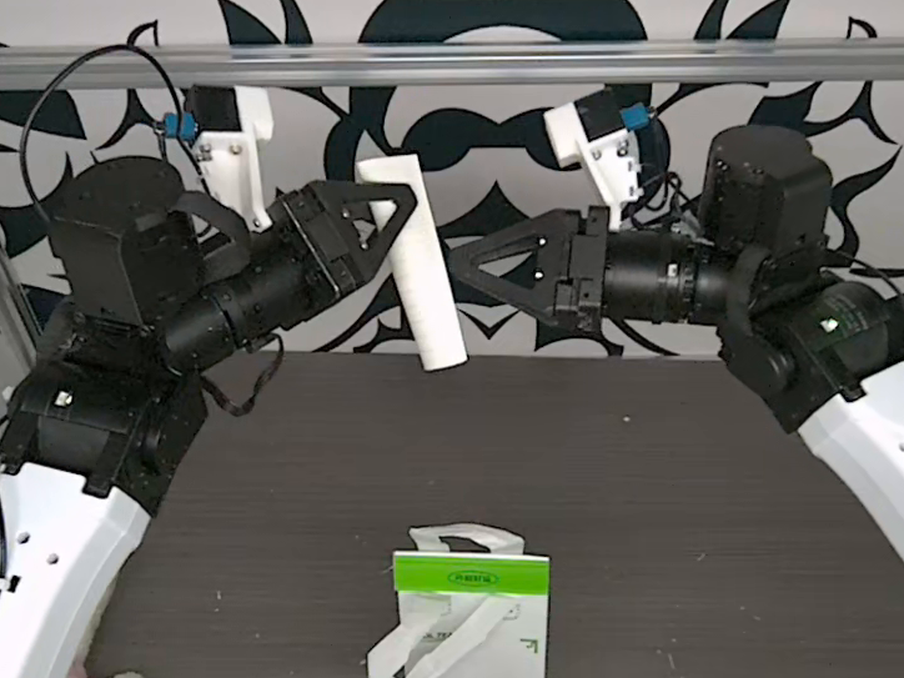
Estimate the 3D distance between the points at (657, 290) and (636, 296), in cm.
1.3
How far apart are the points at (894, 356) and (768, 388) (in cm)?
6.9
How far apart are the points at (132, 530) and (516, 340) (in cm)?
84.7
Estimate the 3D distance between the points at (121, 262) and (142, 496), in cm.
11.7
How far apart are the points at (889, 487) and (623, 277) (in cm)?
19.6
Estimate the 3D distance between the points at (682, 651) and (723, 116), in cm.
56.6
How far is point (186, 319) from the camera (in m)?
0.522
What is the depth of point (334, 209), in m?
0.559
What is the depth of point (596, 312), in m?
0.575
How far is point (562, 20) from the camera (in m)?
0.935
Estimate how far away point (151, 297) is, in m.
0.482
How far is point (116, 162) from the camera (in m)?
0.480
